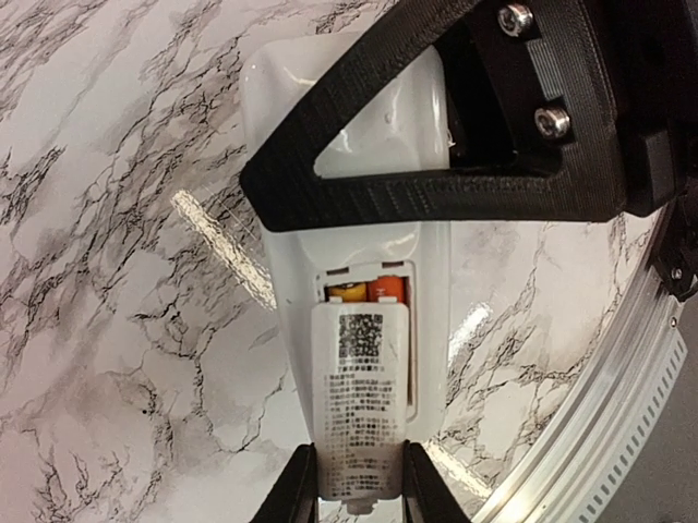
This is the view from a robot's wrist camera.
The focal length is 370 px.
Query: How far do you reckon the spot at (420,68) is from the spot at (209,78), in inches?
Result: 8.0 in.
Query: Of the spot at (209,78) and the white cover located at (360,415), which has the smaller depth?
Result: The white cover located at (360,415).
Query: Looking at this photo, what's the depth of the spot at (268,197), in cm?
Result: 7.3 cm.
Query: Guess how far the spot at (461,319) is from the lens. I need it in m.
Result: 0.225 m.
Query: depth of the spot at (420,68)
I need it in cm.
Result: 7.3 cm.
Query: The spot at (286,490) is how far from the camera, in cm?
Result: 6.8 cm.
